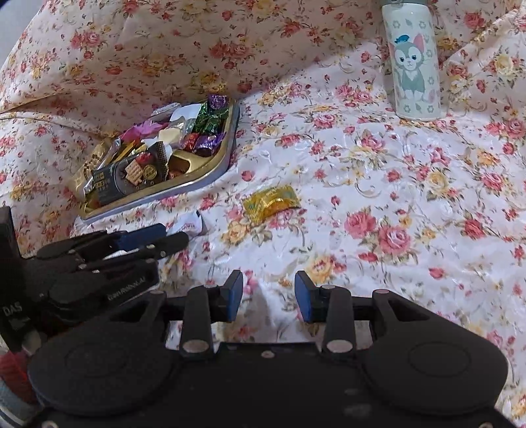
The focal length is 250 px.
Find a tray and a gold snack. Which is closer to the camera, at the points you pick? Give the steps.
Tray: pixel (229, 145), depth ≈ 29.9 cm
Gold snack: pixel (271, 202), depth ≈ 23.5 cm
Compare the depths: 23.5 < 29.9
Closer to the camera: gold snack
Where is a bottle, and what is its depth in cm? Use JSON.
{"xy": [416, 65], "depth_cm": 21.0}
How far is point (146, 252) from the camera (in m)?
0.18
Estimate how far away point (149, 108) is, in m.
0.40
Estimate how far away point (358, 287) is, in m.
0.18
